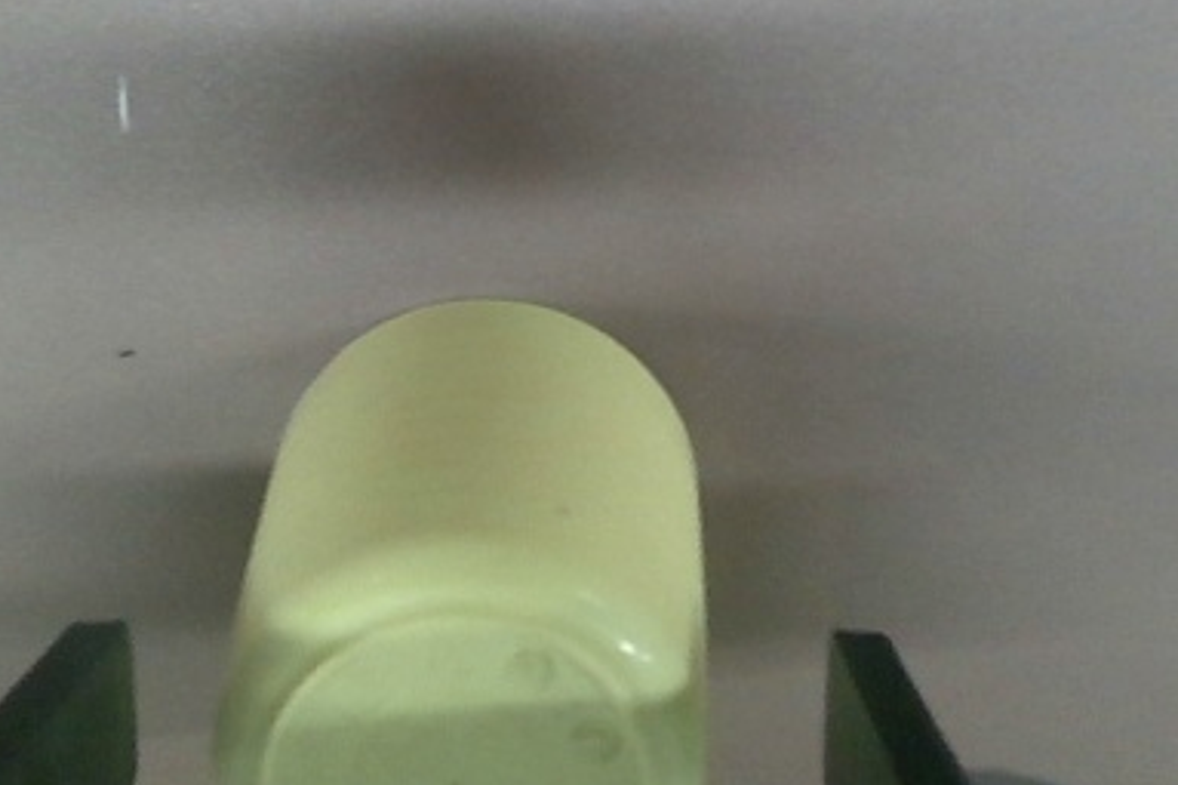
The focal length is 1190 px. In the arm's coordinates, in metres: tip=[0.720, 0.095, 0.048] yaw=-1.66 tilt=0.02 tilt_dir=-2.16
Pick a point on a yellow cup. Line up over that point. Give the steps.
Yellow cup: at (462, 728)
Going straight down, the gripper lands at: (492, 660)
Gap right in the image ≈ -0.002 m
Gap up in the image ≈ 0.010 m, after correcting for the viewing angle (in raw pixels, the point is below the landing spot)
Image right, in the arm's axes = (cos(yaw), sin(yaw)) = (cos(-1.66), sin(-1.66)) = (-0.089, -0.996)
Image up, in the arm's axes = (-sin(yaw), cos(yaw)) = (0.996, -0.089)
Move = gap right * image right + gap up * image up = -0.002 * (-0.089, -0.996) + 0.010 * (0.996, -0.089) = (0.010, 0.001) m
Target = tip + move = (0.720, 0.095) + (0.010, 0.001) = (0.730, 0.096) m
Length of the move = sqrt(0.010^2 + 0.001^2) = 0.010 m
Lined up already (within 0.02 m)? 0.010 < 0.02, so yes
